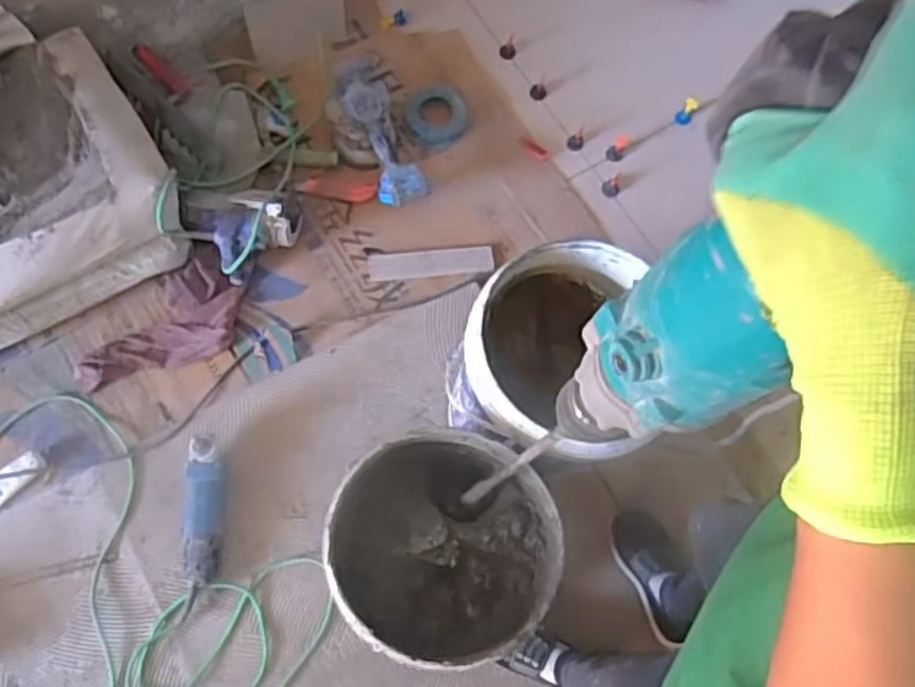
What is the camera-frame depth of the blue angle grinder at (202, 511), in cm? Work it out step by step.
Opposite edges: (206, 437), (201, 586)
Physical span across the line of sight ~ 25.3 cm
Apparent span = sqrt((206 - 201)**2 + (586 - 437)**2) = 149 px
Focal length ~ 740 px
Depth = focal length * physical span / apparent span = 740 * 25.3 / 149 = 125.7 cm
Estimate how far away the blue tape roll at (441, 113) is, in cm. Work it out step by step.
Opposite edges: (402, 117), (470, 117)
Physical span across the line of sight ~ 13.7 cm
Apparent span = 470 - 402 = 68 px
Depth = focal length * physical span / apparent span = 740 * 13.7 / 68 = 149.1 cm
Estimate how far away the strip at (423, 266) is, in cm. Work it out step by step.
Opposite edges: (367, 268), (495, 259)
Physical span across the line of sight ~ 24.8 cm
Apparent span = sqrt((495 - 367)**2 + (268 - 259)**2) = 128 px
Depth = focal length * physical span / apparent span = 740 * 24.8 / 128 = 143.4 cm
